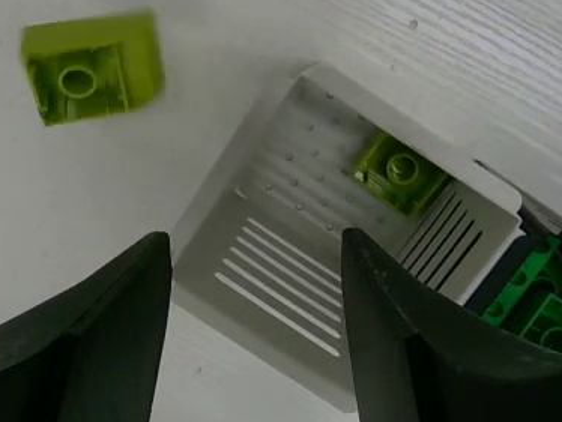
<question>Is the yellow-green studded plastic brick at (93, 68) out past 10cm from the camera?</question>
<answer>yes</answer>
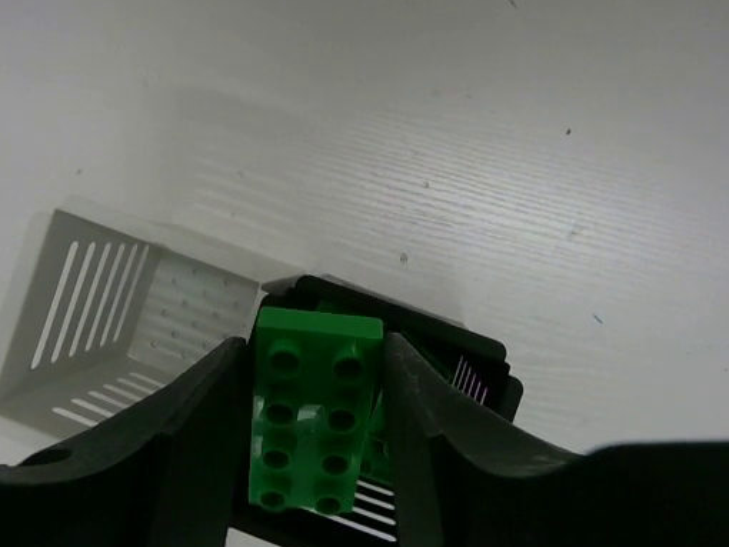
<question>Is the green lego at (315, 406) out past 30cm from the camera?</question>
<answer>no</answer>
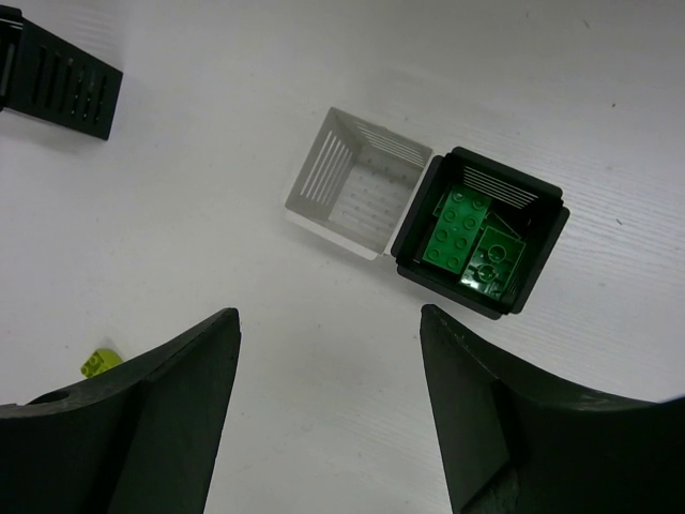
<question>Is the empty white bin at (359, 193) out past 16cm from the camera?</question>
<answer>yes</answer>
